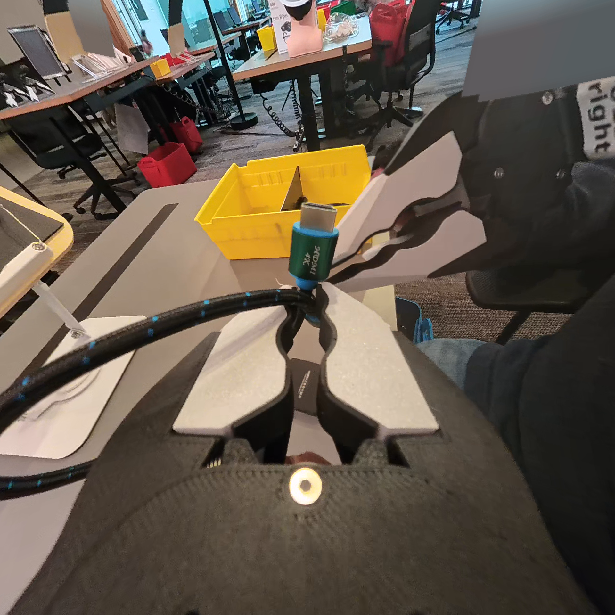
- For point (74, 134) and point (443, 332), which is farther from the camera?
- point (74, 134)
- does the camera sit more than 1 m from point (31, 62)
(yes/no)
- yes
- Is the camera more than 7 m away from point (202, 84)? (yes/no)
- no
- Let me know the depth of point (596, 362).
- 0.19 m
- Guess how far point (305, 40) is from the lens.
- 1.31 m
